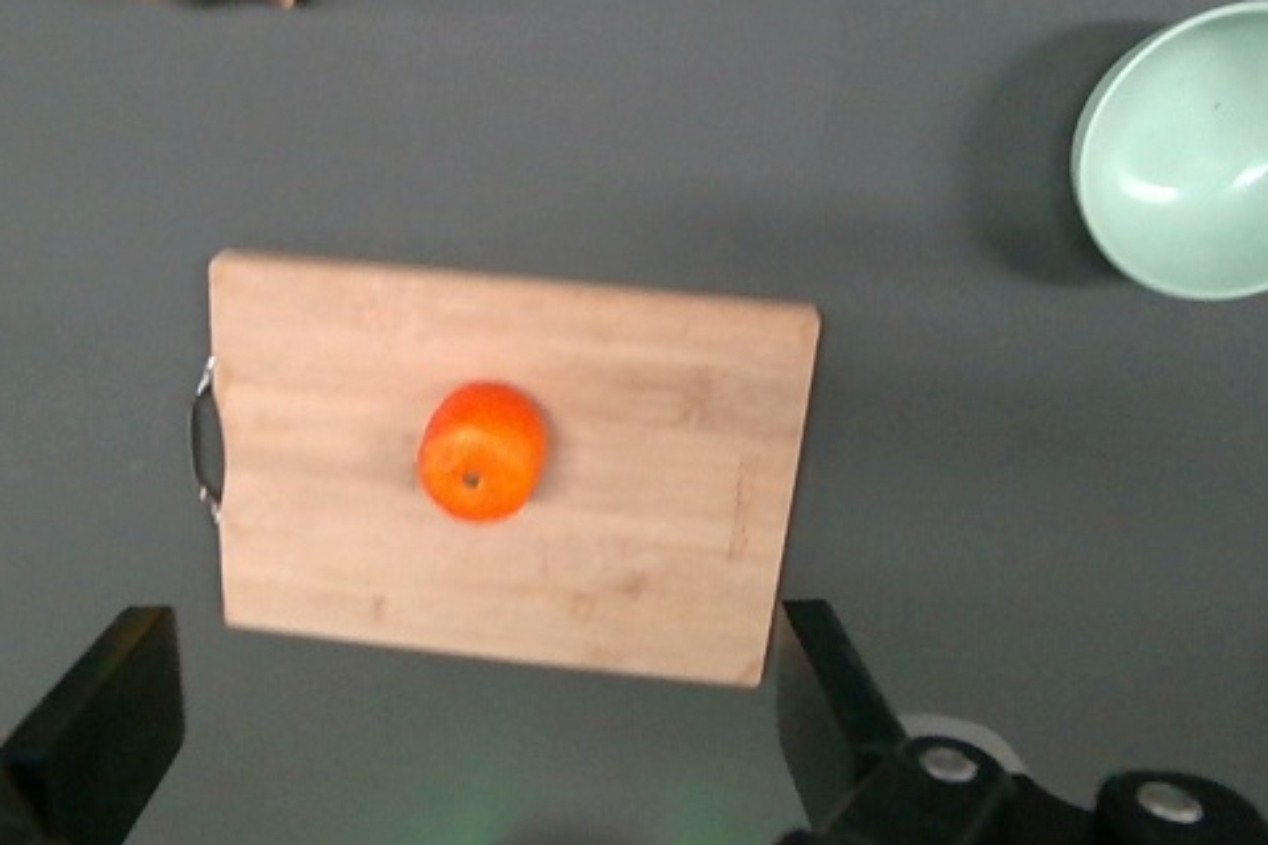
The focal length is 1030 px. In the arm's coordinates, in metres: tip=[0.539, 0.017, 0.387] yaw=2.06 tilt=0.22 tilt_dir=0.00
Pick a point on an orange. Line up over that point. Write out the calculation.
Orange: at (482, 442)
Spot straight below the gripper: (602, 192)
Gap right in the image ≈ -0.058 m
Gap up in the image ≈ -0.116 m
Image right, in the arm's axes = (cos(yaw), sin(yaw)) = (cos(2.06), sin(2.06)) = (-0.470, 0.883)
Image up, in the arm's axes = (-sin(yaw), cos(yaw)) = (-0.883, -0.470)
Move = gap right × image right + gap up × image up = -0.058 × (-0.470, 0.883) + (-0.116) × (-0.883, -0.470) = (0.130, 0.003) m
Target = tip + move = (0.539, 0.017) + (0.130, 0.003) = (0.669, 0.020) m
Length of the move = √(0.130² + 0.003²) = 0.130 m
Already lined up (within 0.02 m)? 0.130 ≥ 0.02, so no
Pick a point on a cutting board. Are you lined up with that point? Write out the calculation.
Cutting board: at (635, 563)
Spot straight below the gripper: (602, 192)
Gap right in the image ≈ 0.018 m
Gap up in the image ≈ -0.218 m
Image right, in the arm's axes = (cos(yaw), sin(yaw)) = (cos(2.06), sin(2.06)) = (-0.470, 0.883)
Image up, in the arm's axes = (-sin(yaw), cos(yaw)) = (-0.883, -0.470)
Move = gap right × image right + gap up × image up = 0.018 × (-0.470, 0.883) + (-0.218) × (-0.883, -0.470) = (0.184, 0.118) m
Target = tip + move = (0.539, 0.017) + (0.184, 0.118) = (0.723, 0.135) m
Length of the move = √(0.184² + 0.118²) = 0.219 m
Lined up (within 0.02 m)? 0.219 ≥ 0.02, so no
